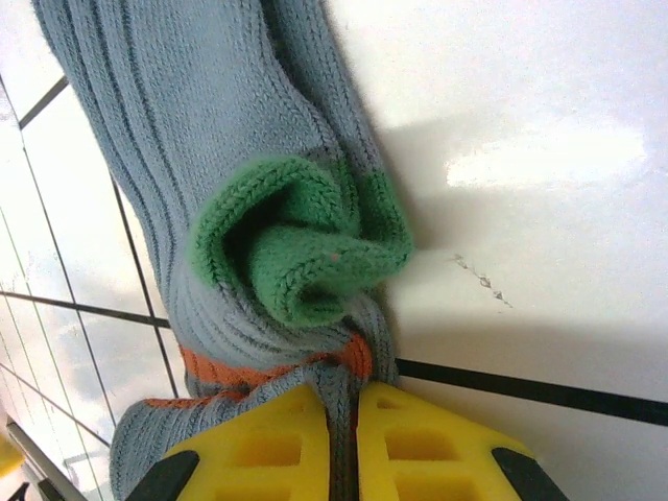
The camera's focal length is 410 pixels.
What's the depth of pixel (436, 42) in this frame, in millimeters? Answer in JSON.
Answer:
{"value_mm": 66}
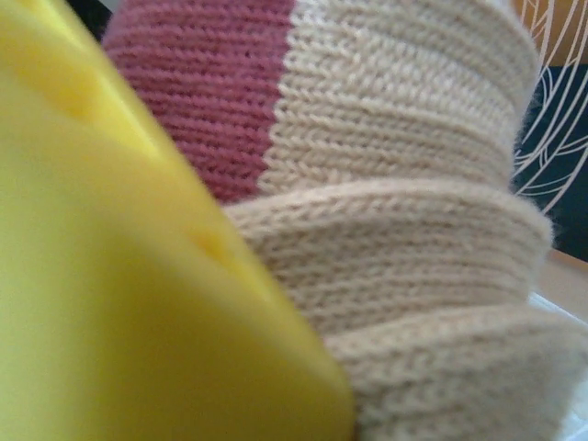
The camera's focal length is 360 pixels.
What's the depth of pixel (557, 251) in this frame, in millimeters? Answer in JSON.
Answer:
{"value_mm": 427}
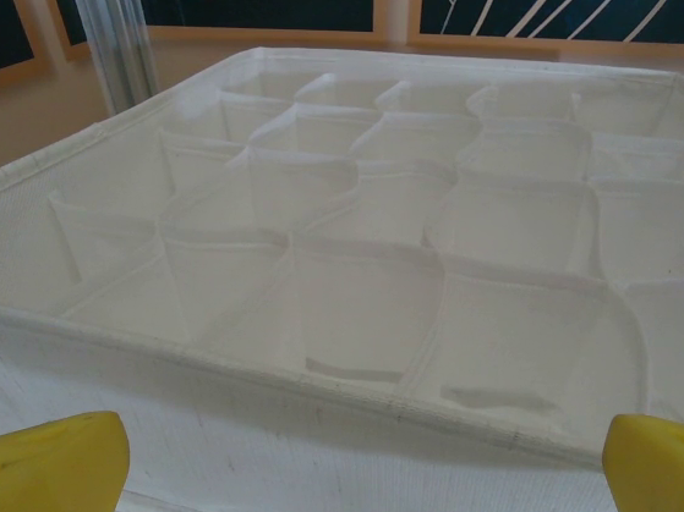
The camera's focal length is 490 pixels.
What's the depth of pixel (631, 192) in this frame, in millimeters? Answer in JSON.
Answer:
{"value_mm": 229}
